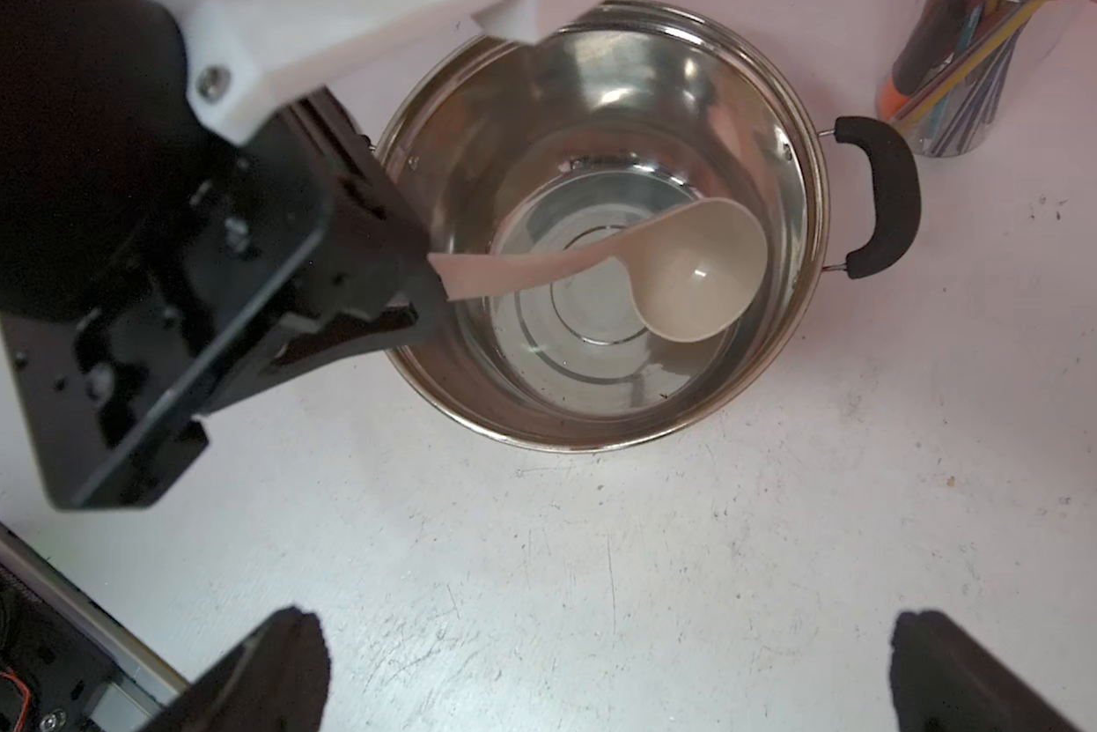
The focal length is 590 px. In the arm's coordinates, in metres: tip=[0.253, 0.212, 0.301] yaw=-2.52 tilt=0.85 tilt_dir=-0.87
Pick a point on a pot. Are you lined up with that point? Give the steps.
Pot: pixel (715, 74)
Spot straight below the gripper: (665, 587)
Offset right in the image ~ 0.039 m
Offset up in the image ~ 0.275 m
Image right, in the arm's axes = (cos(yaw), sin(yaw)) = (cos(-2.52), sin(-2.52)) = (-0.813, -0.582)
Image up, in the arm's axes = (-sin(yaw), cos(yaw)) = (0.582, -0.813)
Move = offset right * image right + offset up * image up = 0.039 * (-0.813, -0.582) + 0.275 * (0.582, -0.813) = (0.128, -0.246) m
Target = tip + move = (0.253, 0.212) + (0.128, -0.246) = (0.381, -0.034) m
Distance to move = sqrt(0.128**2 + (-0.246)**2) = 0.277 m
Lined up (within 0.02 m)? 0.277 >= 0.02, so no
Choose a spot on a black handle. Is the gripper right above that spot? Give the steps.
Black handle: pixel (885, 195)
Spot straight below the gripper: (665, 587)
Offset right in the image ~ 0.120 m
Offset up in the image ~ 0.177 m
Image right, in the arm's axes = (cos(yaw), sin(yaw)) = (cos(-2.52), sin(-2.52)) = (-0.813, -0.582)
Image up, in the arm's axes = (-sin(yaw), cos(yaw)) = (0.582, -0.813)
Move = offset right * image right + offset up * image up = 0.120 * (-0.813, -0.582) + 0.177 * (0.582, -0.813) = (0.005, -0.214) m
Target = tip + move = (0.253, 0.212) + (0.005, -0.214) = (0.258, -0.002) m
Distance to move = sqrt(0.005**2 + (-0.214)**2) = 0.214 m
Lined up (within 0.02 m)? 0.214 >= 0.02, so no
